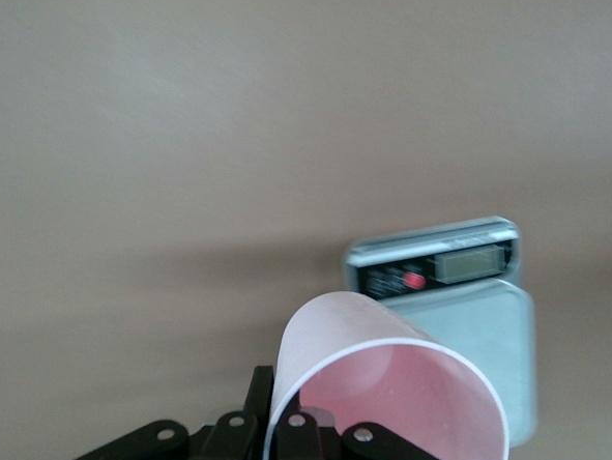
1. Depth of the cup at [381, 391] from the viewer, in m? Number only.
0.200
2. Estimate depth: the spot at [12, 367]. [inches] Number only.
11.2
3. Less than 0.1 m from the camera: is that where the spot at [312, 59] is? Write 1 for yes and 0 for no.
0
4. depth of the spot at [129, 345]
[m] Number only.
0.299
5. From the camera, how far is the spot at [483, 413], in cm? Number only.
14.1
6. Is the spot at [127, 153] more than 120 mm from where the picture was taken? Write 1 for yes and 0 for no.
1
